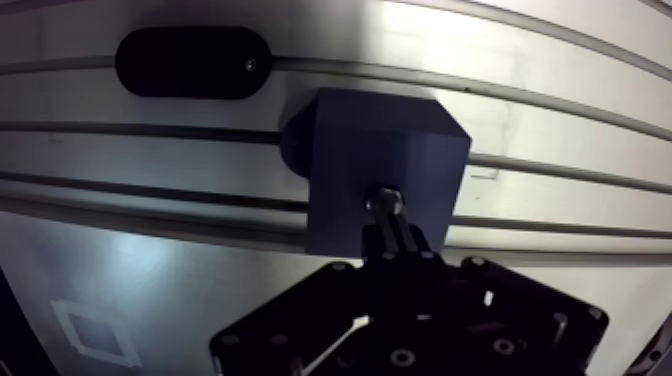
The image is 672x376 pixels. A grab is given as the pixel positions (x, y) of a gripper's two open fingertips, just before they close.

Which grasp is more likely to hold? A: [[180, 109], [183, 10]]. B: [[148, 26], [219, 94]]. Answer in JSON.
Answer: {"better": "A", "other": "too_narrow"}

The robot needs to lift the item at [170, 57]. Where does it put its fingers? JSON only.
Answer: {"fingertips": [[189, 6], [190, 113]]}

